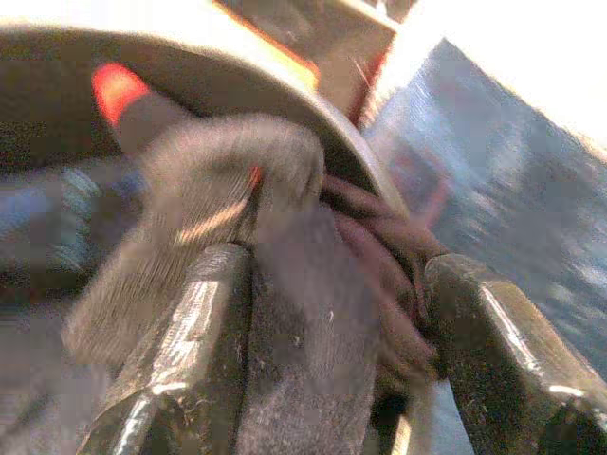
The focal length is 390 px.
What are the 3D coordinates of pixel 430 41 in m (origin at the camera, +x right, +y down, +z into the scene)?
(0.100, -0.149, 0.306)

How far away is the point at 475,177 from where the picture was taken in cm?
31.1

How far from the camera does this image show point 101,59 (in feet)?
0.637

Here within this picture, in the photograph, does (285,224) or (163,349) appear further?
(285,224)

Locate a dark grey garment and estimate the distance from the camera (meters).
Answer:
[285, 285], 0.093 meters

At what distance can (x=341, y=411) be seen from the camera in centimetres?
8.6

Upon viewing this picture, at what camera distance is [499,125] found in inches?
10.89

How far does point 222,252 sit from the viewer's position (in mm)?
83

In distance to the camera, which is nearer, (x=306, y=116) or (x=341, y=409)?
(x=341, y=409)

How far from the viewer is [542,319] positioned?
68 millimetres

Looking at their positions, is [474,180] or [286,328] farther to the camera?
[474,180]

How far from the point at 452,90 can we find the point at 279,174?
24.5 centimetres

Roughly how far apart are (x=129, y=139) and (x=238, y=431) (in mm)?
173

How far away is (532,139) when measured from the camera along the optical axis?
0.262 m

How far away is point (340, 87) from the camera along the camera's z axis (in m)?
0.491

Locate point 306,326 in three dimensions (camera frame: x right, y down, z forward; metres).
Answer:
(0.000, 0.024, 0.091)

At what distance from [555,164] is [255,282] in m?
0.257

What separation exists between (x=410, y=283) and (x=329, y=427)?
4.6 cm
